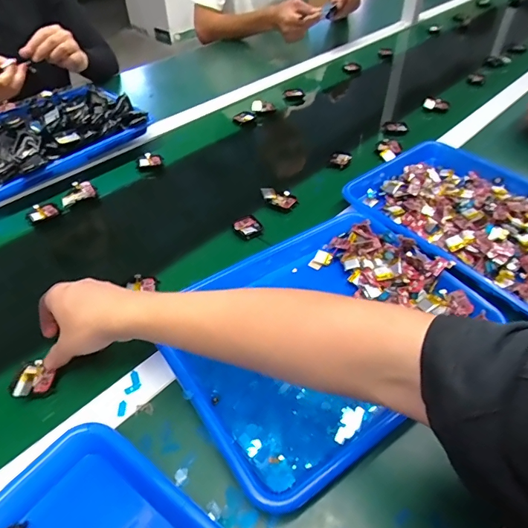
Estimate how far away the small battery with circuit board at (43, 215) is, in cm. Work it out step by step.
Edge pixels: (26, 217), (57, 206)
Actual size ~ 5.0 cm
Size in the image = sqrt((57 - 26)**2 + (217 - 206)**2) = 33 px
Focal length ~ 410 px
Depth = focal length * actual size / size in the image = 410 * 5.0 / 33 = 62.1 cm
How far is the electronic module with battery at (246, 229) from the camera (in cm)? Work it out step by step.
Edge pixels: (236, 233), (260, 222)
Actual size ~ 3.9 cm
Size in the image = sqrt((260 - 236)**2 + (233 - 222)**2) = 26 px
Depth = focal length * actual size / size in the image = 410 * 3.9 / 26 = 61.5 cm
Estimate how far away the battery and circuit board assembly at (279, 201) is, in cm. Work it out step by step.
Edge pixels: (262, 196), (298, 202)
Actual size ~ 5.8 cm
Size in the image = sqrt((298 - 262)**2 + (202 - 196)**2) = 36 px
Depth = focal length * actual size / size in the image = 410 * 5.8 / 36 = 66.1 cm
